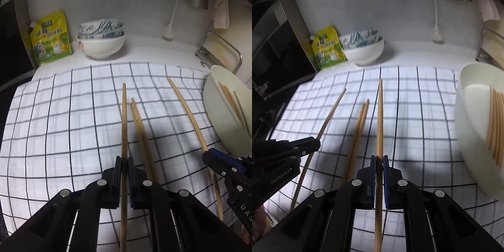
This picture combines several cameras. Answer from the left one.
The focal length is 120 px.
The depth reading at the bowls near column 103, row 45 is 9.3 inches.
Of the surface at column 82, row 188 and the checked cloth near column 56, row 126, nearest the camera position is the surface at column 82, row 188.
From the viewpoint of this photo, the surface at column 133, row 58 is 12.6 inches away.
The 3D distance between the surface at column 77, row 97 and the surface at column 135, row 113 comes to 4.8 inches.
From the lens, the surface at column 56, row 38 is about 9.7 inches away.
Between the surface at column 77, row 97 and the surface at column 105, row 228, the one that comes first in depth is the surface at column 105, row 228.
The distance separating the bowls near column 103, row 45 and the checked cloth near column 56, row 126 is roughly 8.4 inches.
